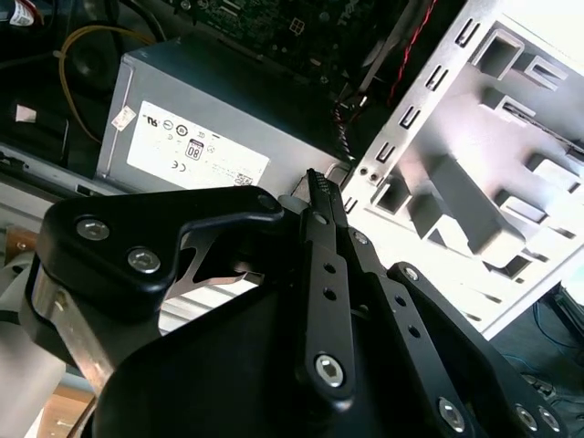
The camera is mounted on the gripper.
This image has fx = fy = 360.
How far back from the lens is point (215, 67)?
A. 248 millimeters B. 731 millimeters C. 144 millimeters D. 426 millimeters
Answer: A
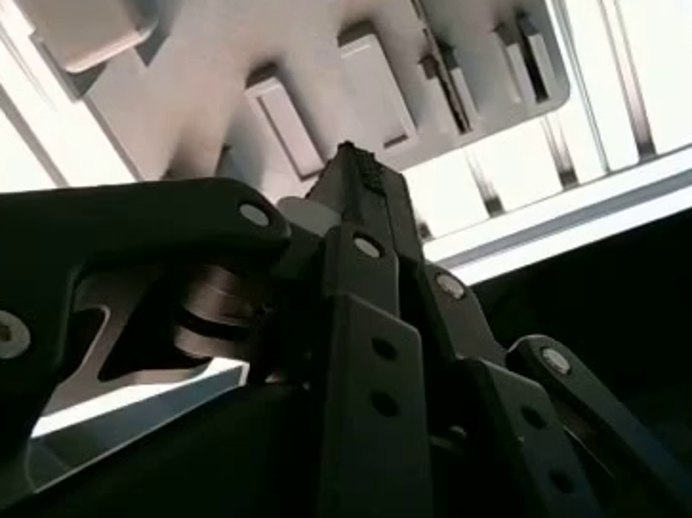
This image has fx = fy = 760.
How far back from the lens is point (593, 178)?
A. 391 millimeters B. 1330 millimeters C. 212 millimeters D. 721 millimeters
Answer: A
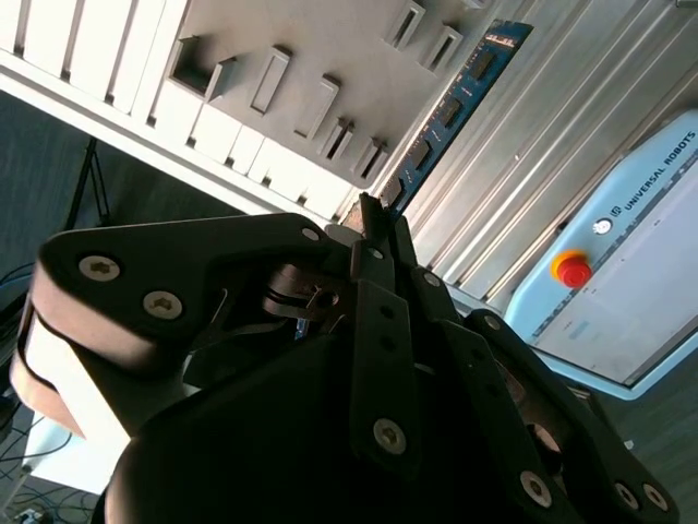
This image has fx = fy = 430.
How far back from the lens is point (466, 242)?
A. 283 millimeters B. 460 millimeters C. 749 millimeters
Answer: B
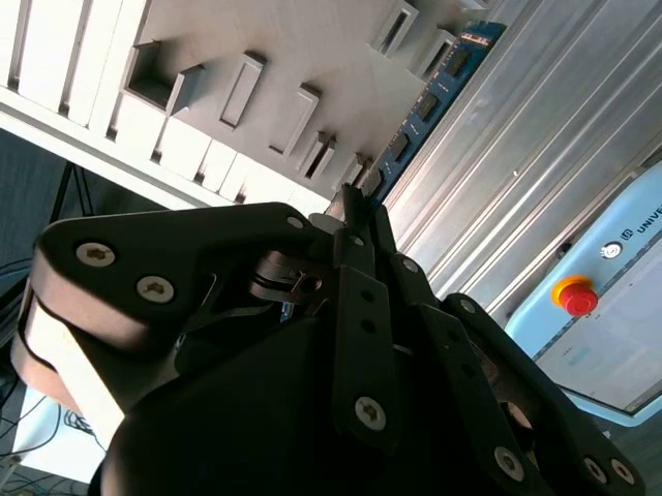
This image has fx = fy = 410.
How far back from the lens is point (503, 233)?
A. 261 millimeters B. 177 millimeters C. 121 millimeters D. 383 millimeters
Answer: D
